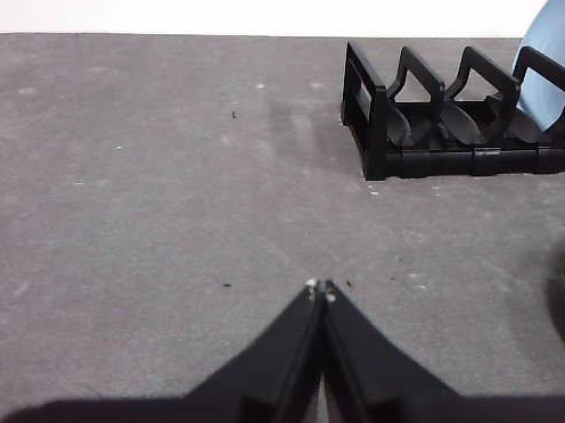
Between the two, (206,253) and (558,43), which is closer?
(206,253)

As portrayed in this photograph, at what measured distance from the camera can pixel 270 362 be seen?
90mm

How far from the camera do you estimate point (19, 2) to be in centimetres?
69.4

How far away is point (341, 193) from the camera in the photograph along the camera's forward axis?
1.285 ft

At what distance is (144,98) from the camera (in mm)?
536

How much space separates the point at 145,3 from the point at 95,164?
0.37m

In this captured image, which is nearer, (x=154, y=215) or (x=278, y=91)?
(x=154, y=215)

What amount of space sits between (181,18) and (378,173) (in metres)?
0.45

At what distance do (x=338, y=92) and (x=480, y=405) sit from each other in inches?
20.91

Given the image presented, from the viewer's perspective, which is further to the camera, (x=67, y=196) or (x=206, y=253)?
(x=67, y=196)

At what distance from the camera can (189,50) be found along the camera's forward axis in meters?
0.67

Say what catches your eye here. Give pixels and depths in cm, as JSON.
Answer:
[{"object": "rack", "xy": [449, 125], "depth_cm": 45.4}]

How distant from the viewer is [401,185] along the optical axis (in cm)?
40.2

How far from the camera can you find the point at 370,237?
34.7cm

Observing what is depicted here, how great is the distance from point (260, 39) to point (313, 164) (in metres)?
0.35

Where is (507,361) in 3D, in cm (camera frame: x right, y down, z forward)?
(11.6, 7.7, 26.2)

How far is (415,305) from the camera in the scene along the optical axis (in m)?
0.29

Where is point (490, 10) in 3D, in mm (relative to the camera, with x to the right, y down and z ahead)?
(312, -303, 751)
